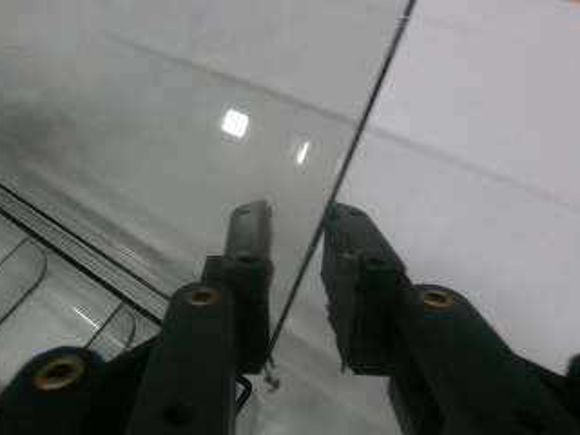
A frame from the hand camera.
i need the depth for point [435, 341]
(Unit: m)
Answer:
Estimated at 0.064 m.
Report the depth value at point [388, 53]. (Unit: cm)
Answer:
Roughly 25.0 cm from the viewpoint.
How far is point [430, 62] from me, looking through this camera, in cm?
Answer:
Point [430, 62] sits about 25.1 cm away.
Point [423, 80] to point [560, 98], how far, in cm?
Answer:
7.3 cm or so.
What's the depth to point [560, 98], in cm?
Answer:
Somewhere near 22.9 cm.
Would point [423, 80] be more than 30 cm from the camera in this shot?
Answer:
No.
